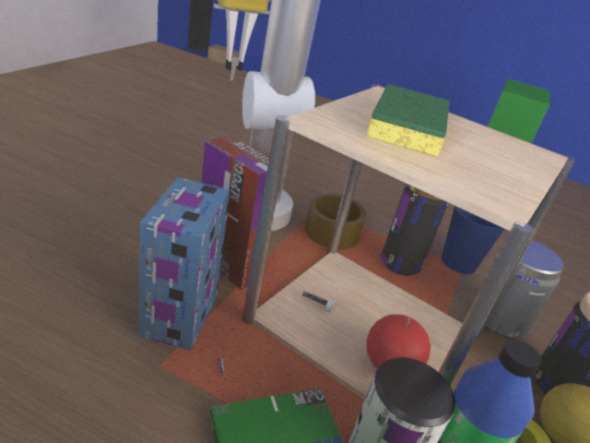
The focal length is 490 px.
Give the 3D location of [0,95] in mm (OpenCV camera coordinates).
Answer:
(-618, -264, 1035)

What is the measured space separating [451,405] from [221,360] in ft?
0.837

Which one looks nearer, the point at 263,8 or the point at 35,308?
the point at 35,308

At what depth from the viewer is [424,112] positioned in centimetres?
49.2

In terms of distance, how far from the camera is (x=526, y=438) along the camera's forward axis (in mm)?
544

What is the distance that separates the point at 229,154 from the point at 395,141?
0.219 m

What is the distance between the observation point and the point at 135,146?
957mm

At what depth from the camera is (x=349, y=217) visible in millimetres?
841

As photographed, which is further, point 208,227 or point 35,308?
point 35,308

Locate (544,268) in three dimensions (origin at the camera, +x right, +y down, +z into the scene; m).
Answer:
(0.318, 0.059, 0.630)

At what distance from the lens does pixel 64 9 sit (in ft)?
3.997

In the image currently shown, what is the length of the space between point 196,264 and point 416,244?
0.356 m

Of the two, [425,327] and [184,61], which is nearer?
[425,327]

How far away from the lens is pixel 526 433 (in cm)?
54.2

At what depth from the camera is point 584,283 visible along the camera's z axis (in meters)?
0.837

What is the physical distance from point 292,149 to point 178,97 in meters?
0.340

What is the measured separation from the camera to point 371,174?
1.039 metres
